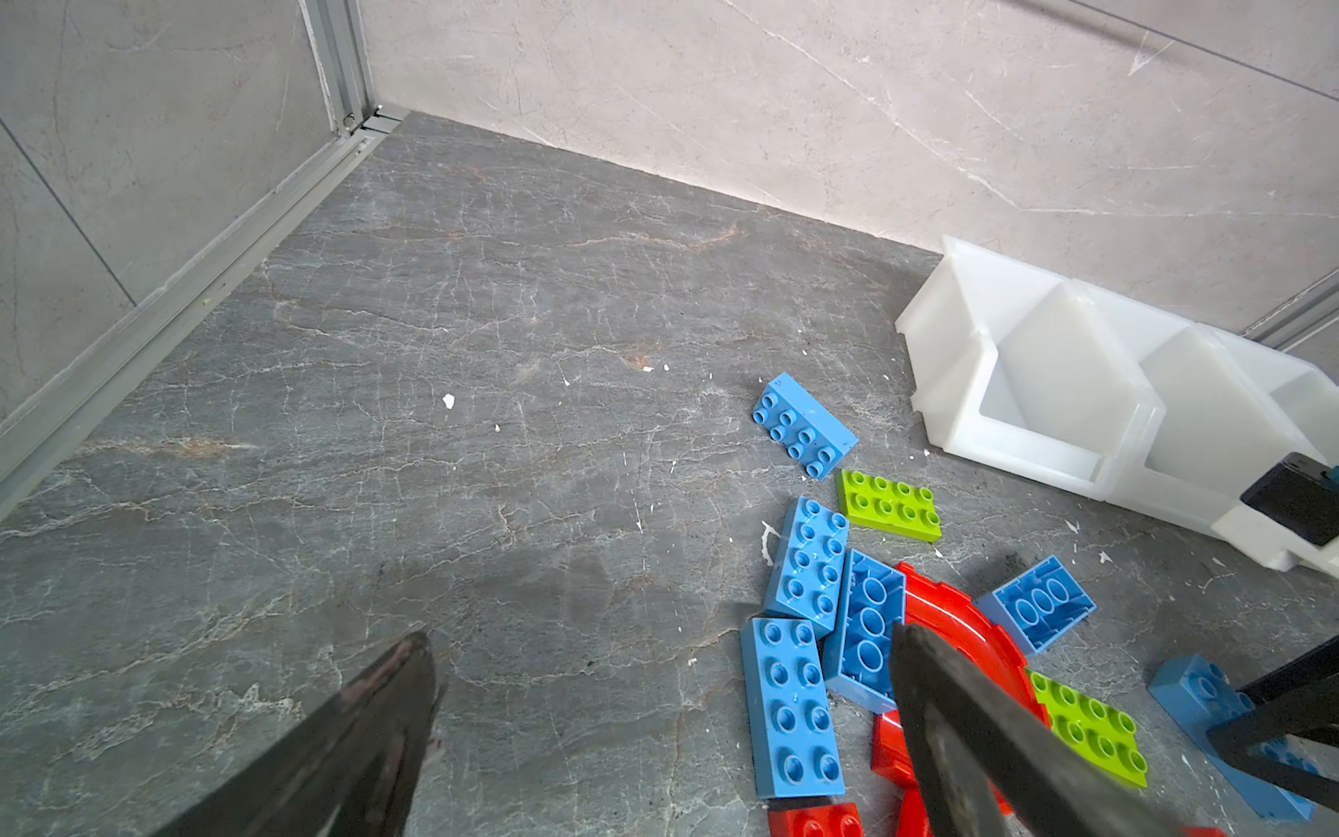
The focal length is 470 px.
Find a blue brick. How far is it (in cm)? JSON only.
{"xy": [797, 768], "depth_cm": 19.4}
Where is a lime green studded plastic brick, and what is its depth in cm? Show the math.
Location: (881, 503)
Edge pixels: (840, 494), (939, 518)
Size in the image = √((939 − 840)² + (518 − 494)²) = 102 px
True size ≈ 6.7 cm
Depth = focal length × true size ÷ size in the image = 470 × 6.7 ÷ 102 = 30.9 cm
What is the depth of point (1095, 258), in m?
0.588
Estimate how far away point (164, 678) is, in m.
0.180
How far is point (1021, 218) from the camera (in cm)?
55.7
